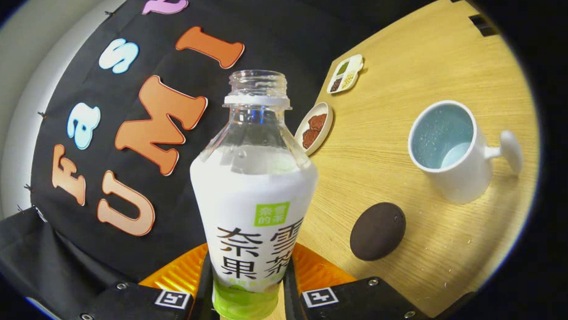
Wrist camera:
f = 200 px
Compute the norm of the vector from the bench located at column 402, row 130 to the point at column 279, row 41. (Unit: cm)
65.7 centimetres
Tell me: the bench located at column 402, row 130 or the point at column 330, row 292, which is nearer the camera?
The point at column 330, row 292
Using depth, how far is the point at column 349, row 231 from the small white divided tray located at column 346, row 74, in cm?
56.1 centimetres
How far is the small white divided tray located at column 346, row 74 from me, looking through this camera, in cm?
60.0 centimetres
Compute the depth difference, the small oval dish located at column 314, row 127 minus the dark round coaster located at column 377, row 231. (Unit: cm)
36.0 centimetres
